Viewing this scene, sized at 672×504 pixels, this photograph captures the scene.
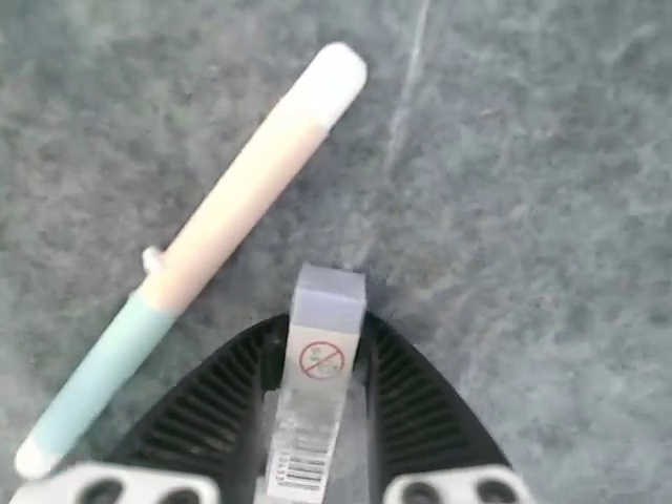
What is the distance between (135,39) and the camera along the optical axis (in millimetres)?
104

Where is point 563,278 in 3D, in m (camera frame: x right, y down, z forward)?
(0.053, 0.006, 0.115)

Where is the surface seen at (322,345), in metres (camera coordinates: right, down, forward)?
(-0.005, 0.022, 0.109)

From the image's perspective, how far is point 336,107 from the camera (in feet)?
0.330

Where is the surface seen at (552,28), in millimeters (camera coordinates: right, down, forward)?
(43, -46, 98)

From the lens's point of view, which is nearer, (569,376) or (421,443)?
(421,443)

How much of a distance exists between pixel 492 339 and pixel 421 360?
0.023 m

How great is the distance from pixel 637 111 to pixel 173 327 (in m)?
0.123

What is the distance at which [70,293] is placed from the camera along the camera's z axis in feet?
0.414

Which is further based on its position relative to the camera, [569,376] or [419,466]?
[569,376]

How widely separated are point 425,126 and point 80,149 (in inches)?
3.21

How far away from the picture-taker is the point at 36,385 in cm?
13.7

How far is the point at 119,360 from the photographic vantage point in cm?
12.1

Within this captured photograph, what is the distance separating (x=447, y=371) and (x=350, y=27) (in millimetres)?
87

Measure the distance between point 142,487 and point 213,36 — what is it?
8.8 centimetres

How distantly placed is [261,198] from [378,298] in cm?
3.9

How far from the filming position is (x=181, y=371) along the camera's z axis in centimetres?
13.2

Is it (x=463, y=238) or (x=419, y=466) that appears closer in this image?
(x=419, y=466)

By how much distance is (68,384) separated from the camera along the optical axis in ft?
0.418

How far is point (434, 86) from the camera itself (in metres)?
0.104

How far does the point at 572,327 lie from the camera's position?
0.119 meters
